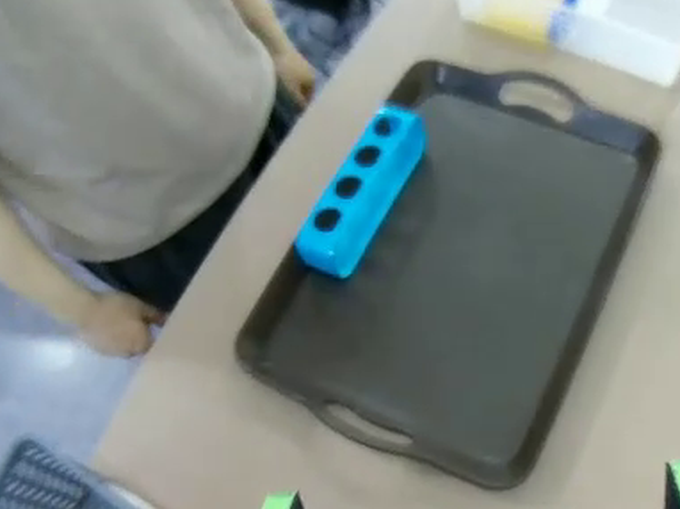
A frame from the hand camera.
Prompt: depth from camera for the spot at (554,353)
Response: The spot at (554,353) has a depth from the camera of 21.1 inches.

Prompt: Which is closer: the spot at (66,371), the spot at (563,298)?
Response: Weighing the spot at (66,371) against the spot at (563,298) for camera distance, the nearer is the spot at (563,298).

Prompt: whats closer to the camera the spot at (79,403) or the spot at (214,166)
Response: Of the spot at (79,403) and the spot at (214,166), nearest the camera position is the spot at (214,166).

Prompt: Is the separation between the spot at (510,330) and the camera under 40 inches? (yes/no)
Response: yes

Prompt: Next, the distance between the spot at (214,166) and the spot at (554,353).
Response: The actual distance between the spot at (214,166) and the spot at (554,353) is close to 16.5 inches.

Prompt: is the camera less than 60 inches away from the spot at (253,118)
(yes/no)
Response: yes

